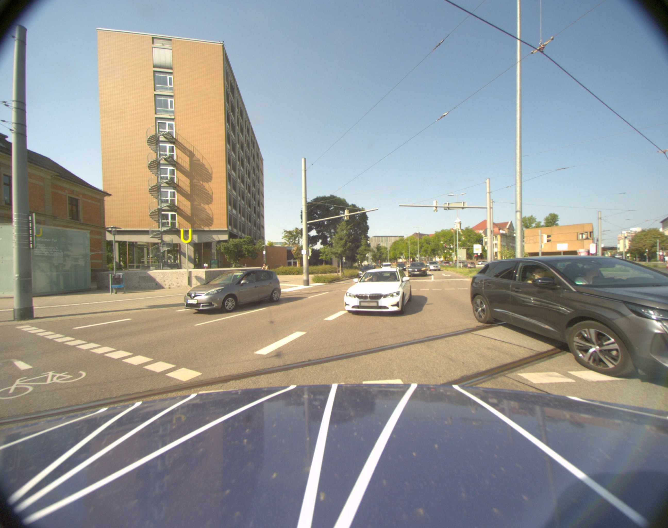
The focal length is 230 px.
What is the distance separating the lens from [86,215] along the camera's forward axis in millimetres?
26502

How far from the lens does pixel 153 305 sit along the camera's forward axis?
11.6 meters

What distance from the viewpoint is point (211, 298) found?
8470 millimetres

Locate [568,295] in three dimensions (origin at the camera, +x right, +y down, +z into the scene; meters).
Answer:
(3.59, 0.45, 3.62)

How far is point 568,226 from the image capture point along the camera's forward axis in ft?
140

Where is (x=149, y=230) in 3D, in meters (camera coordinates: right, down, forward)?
(-29.30, -5.71, 36.99)

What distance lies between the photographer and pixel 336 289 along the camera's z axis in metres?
17.5

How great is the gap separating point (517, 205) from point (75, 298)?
23126 millimetres

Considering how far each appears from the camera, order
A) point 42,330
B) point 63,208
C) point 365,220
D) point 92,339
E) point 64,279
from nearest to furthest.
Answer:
point 92,339 → point 42,330 → point 64,279 → point 63,208 → point 365,220

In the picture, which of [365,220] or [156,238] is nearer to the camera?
[156,238]

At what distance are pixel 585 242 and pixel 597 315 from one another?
55.5 meters

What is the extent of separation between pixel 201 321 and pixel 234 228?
40.0 meters

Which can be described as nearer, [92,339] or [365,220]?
[92,339]

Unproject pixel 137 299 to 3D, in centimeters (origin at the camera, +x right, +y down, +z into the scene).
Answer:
(-1125, 185, 1335)

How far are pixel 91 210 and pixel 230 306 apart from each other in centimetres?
3160

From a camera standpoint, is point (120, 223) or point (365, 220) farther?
point (365, 220)

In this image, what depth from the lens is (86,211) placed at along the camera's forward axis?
86.9 feet

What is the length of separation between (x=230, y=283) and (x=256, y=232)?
2310 inches

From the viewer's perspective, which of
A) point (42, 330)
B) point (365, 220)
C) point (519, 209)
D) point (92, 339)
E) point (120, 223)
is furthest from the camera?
point (365, 220)

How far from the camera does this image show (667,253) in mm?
56376

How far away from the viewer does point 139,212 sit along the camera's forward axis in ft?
120

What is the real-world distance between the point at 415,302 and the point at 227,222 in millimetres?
36452

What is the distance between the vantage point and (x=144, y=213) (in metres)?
36.8
